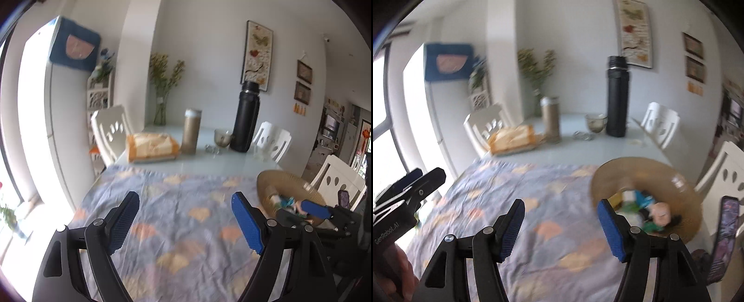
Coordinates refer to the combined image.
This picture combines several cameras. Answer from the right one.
1. Which is the more distant of the pink rounded gadget near 660,213 and the yellow lighter near 616,198? Answer in a sentence.
When the pink rounded gadget near 660,213 and the yellow lighter near 616,198 are compared by camera distance, the farther is the yellow lighter.
2. Do you think pixel 538,100 or pixel 671,189 is closer to the camera? Answer in a sentence.
Of pixel 671,189 and pixel 538,100, the one nearer the lens is pixel 671,189.
3. Let me know the depth of pixel 487,251. Report lengths in inches. Answer in a sentence.
Along the camera's viewing axis, pixel 487,251 is 2.1 inches out.
4. What's the depth of pixel 617,190 in this frame, in inches? Answer in a sentence.
Looking through the camera, pixel 617,190 is about 12.9 inches away.
5. Could you check which is nearer to the camera, pixel 546,57 or pixel 601,175? Answer in a sentence.
Out of pixel 546,57 and pixel 601,175, closest to the camera is pixel 601,175.
6. Please report the distance between the lens and pixel 501,275. Report lengths in inches. Answer in a sentence.
The camera sees pixel 501,275 at a depth of 7.2 inches.
7. I'd like to know the distance between the yellow lighter near 616,198 and the pink rounded gadget near 660,213. Report lengths in inches. Answer in a sentence.
A string stretched from the yellow lighter near 616,198 to the pink rounded gadget near 660,213 would measure 4.3 inches.
8. How far would I have to move to get from pixel 617,190 to pixel 501,275 in a straight line, in inches? Answer in a sentence.
The vector from pixel 617,190 to pixel 501,275 has a length of 12.4 inches.
